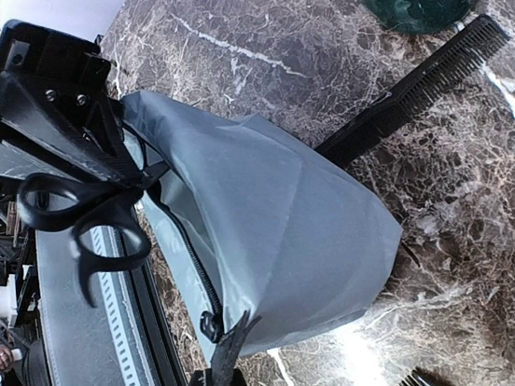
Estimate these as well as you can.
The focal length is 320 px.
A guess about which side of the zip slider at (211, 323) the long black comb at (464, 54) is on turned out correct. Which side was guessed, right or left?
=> right
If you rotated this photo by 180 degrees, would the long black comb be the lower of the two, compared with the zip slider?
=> yes
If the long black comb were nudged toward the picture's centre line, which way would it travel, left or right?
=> left
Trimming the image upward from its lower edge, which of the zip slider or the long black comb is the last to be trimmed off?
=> the long black comb
